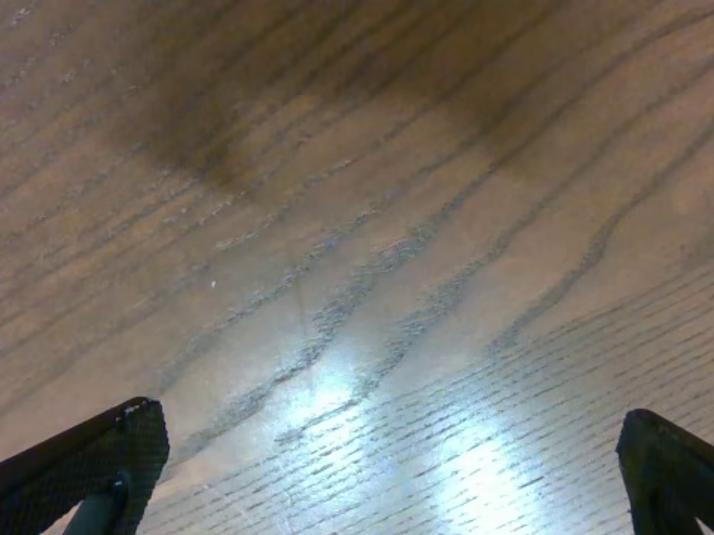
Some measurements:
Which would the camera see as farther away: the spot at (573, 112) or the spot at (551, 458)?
The spot at (551, 458)

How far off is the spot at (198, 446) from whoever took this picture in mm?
About 170 mm

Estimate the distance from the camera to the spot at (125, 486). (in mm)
About 87 mm

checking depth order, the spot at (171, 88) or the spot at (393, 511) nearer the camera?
The spot at (171, 88)

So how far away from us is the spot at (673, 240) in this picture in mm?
About 142 mm

